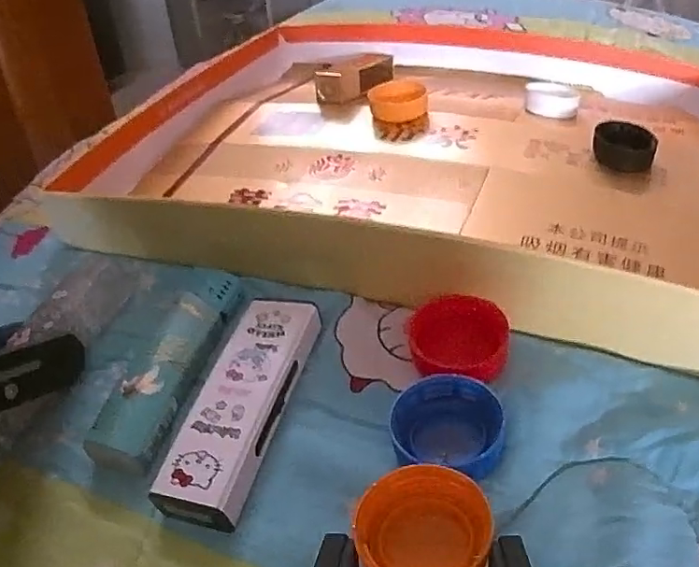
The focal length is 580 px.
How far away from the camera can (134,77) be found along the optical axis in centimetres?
268.8

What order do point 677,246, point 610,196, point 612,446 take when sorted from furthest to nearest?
point 610,196
point 677,246
point 612,446

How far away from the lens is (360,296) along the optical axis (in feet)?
0.662

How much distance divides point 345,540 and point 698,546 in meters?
0.092

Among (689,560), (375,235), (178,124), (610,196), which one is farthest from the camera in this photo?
(178,124)

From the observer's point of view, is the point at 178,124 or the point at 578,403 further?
the point at 178,124

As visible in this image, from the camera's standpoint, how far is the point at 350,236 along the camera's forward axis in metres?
0.186

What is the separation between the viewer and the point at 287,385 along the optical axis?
0.561ft

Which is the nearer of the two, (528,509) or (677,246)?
(528,509)

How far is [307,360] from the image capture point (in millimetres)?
183

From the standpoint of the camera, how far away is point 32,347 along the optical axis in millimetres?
172

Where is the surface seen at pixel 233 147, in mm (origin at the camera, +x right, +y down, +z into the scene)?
(-63, -75, 303)

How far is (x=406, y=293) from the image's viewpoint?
0.631ft

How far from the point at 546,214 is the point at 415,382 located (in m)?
0.099

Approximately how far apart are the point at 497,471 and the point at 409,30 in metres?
0.308

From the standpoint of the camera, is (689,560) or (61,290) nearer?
(689,560)

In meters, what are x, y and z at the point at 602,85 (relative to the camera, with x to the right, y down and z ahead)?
(0.149, -0.130, 0.320)

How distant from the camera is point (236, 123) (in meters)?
0.325

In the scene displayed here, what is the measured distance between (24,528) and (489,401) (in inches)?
5.84

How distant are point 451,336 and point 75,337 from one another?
0.423ft

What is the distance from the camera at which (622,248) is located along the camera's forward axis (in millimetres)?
204

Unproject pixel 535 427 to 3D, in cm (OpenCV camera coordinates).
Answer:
(5.2, 3.9, 15.1)

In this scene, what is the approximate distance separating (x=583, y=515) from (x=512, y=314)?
0.225 ft
